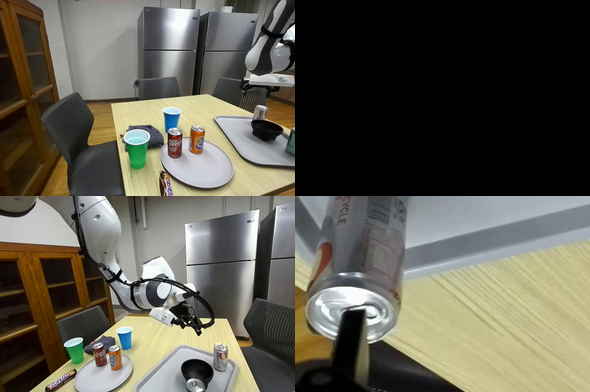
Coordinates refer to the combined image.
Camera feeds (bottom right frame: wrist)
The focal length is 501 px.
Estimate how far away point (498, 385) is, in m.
0.554
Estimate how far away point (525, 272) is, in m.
0.419
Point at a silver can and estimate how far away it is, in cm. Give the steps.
Position in the image: (368, 226)
Opposite edges: (315, 253), (403, 262)
Apparent size = √((403 - 315)² + (262 - 253)²) = 88 px
Actual size ≈ 5.4 cm
Distance = focal length · actual size / apparent size = 501 · 5.4 / 88 = 30.7 cm
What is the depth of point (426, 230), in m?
0.384
